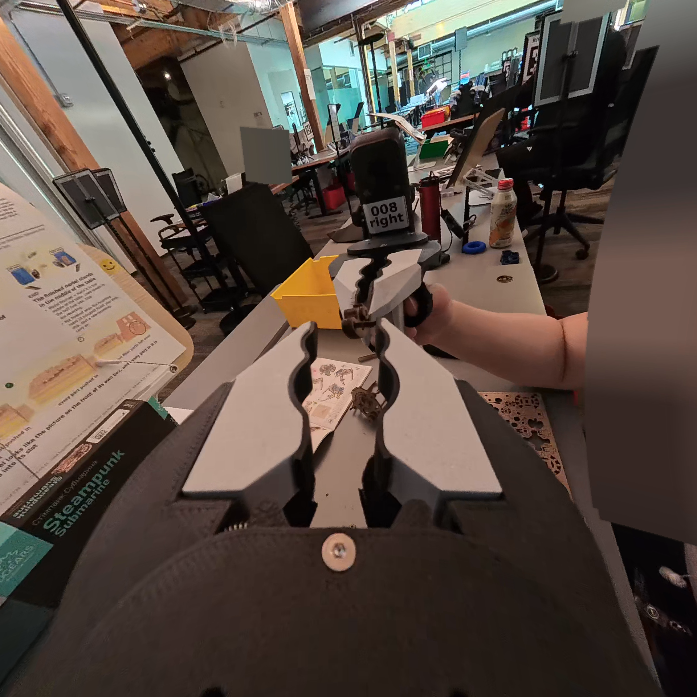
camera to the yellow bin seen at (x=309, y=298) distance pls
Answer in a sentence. The camera is 65.2 cm from the yellow bin seen at (x=309, y=298).
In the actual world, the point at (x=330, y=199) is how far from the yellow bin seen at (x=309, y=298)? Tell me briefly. roughly 451.0 cm
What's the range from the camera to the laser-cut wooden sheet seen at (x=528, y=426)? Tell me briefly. Looks like 39.8 cm.
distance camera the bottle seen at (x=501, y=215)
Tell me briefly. Estimated at 84.0 cm.
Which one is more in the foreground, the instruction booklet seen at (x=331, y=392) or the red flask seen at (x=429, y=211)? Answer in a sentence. It's the instruction booklet.
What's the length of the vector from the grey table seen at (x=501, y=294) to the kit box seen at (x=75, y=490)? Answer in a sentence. That's roughly 76.6 cm.
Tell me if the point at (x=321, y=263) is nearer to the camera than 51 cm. no
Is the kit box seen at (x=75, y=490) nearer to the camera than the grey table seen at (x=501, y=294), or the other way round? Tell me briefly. The kit box, by the look of it.
